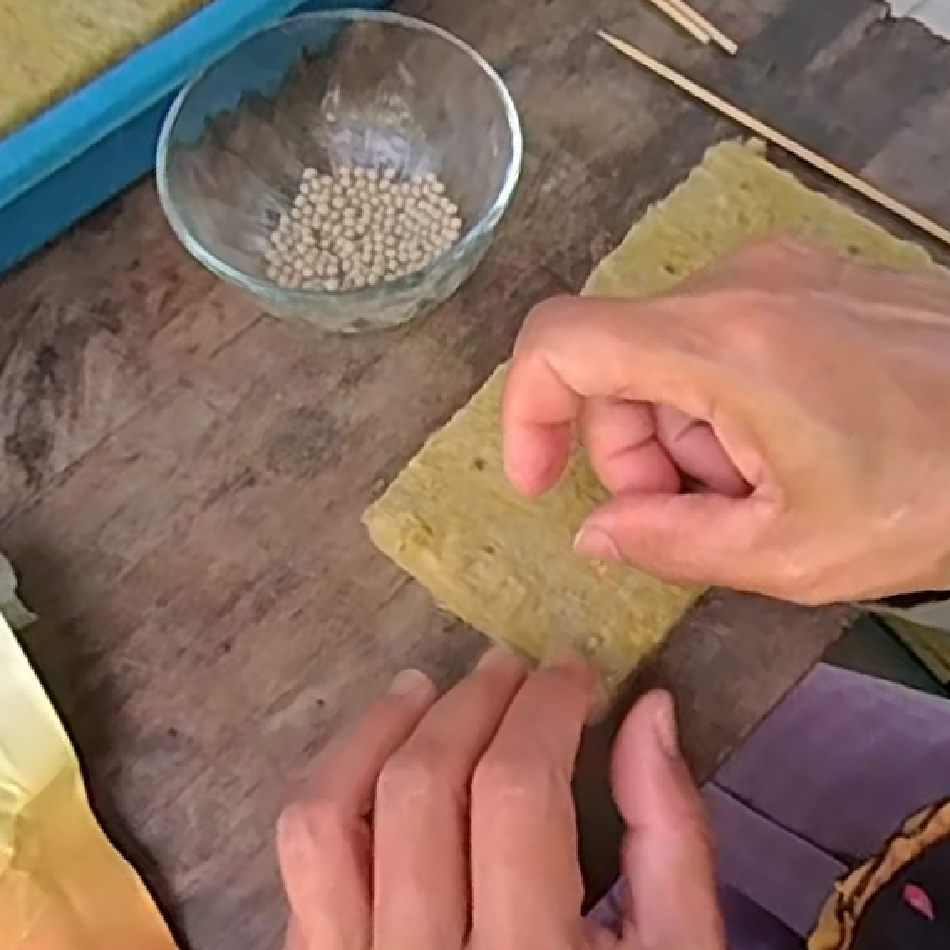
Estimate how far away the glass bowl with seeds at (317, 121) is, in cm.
26.9
